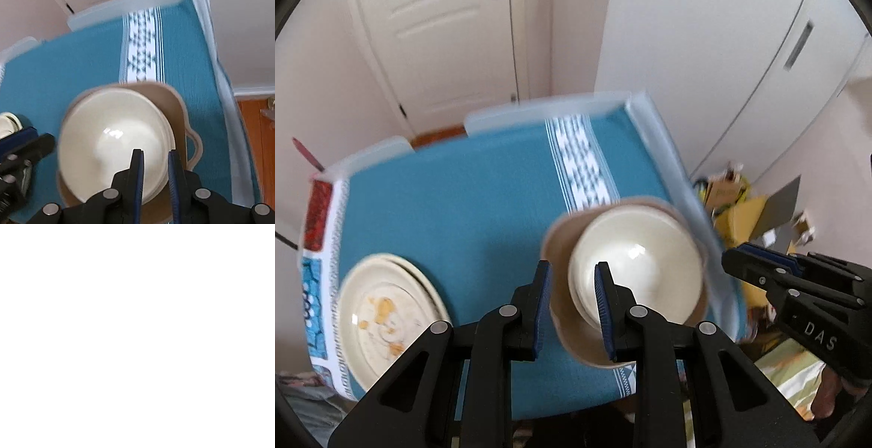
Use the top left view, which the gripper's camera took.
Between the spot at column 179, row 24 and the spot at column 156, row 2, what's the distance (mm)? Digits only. 63
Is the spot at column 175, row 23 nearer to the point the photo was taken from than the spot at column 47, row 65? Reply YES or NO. YES.
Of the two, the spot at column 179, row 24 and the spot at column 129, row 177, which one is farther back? spot at column 179, row 24
